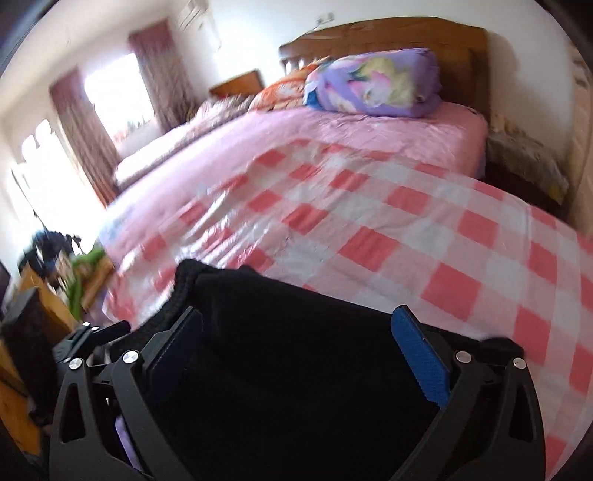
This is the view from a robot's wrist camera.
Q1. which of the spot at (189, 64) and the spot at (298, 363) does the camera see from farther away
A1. The spot at (189, 64)

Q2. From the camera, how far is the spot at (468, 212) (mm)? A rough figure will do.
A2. 257 millimetres

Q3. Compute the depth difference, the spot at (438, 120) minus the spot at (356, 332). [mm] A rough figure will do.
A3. 608 millimetres

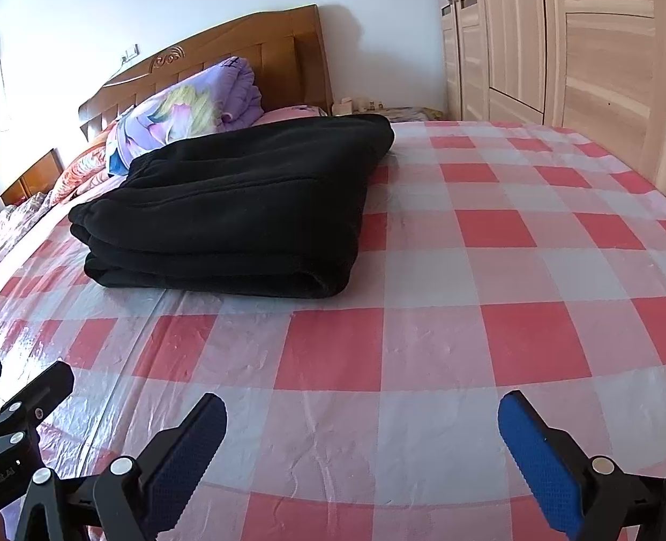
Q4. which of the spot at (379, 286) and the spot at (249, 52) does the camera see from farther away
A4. The spot at (249, 52)

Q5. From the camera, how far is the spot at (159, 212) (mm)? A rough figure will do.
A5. 239 millimetres

